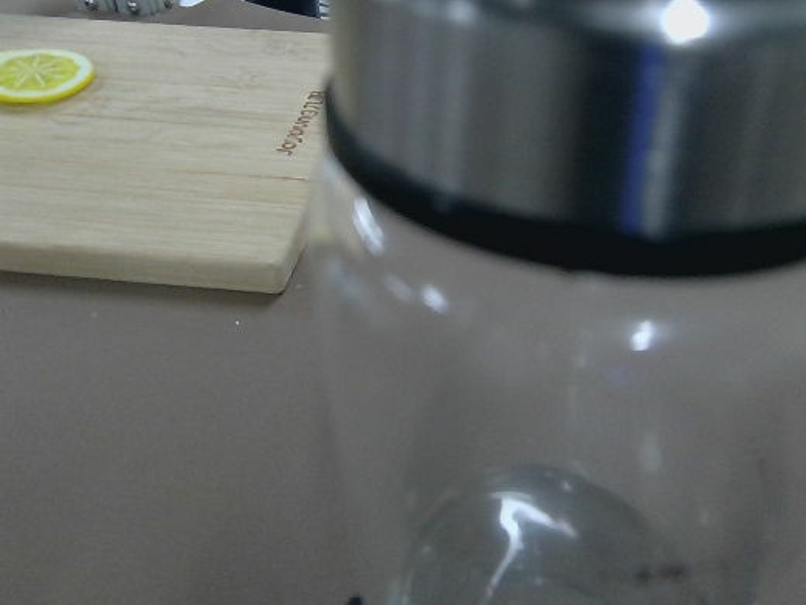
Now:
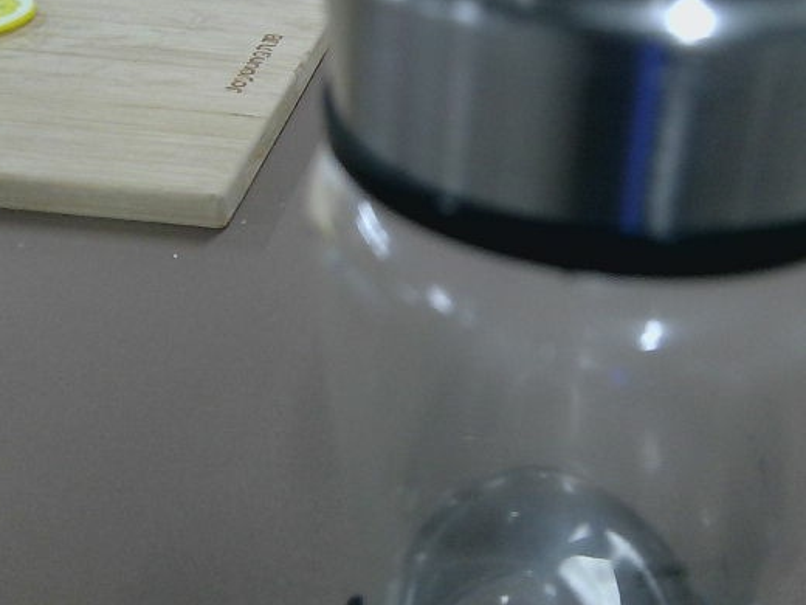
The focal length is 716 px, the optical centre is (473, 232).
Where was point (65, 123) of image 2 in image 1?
[130, 191]
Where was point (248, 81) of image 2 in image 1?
[298, 142]
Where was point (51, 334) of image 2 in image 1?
[128, 405]
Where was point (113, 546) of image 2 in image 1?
out of view
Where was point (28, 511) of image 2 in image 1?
[119, 584]
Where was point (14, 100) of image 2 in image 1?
[81, 168]
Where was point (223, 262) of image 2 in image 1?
[283, 329]
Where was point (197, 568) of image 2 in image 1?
out of view
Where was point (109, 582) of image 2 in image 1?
out of view
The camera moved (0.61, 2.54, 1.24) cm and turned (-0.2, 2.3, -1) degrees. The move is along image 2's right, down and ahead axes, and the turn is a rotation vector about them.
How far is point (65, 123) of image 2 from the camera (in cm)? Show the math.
Same point in image 1: (130, 191)
Lens distortion: small
Corrected for the turn = (130, 191) rotated by (0.2, -2.3, 1) degrees = (95, 181)
Disparity in y = 181 - 123 = 58 px
Pixels from centre = 181 - 232 = -51 px
Depth = (focal length × move down - pixels from centre × move ahead) / disparity = (716 × 2.54 - (-51) × 1.24) / 58 = (1818.64 - (-63.24)) / 58 = 1881.88 / 58 = 32.4 cm
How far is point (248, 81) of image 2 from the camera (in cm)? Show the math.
Same point in image 1: (298, 142)
Lens distortion: small
Corrected for the turn = (298, 142) rotated by (0.2, -2.3, 1) degrees = (269, 135)
Disparity in y = 135 - 81 = 54 px
Pixels from centre = 135 - 232 = -97 px
Depth = (focal length × move down - pixels from centre × move ahead) / disparity = (716 × 2.54 - (-97) × 1.24) / 54 = (1818.64 - (-120.28)) / 54 = 1938.92 / 54 = 35.9 cm
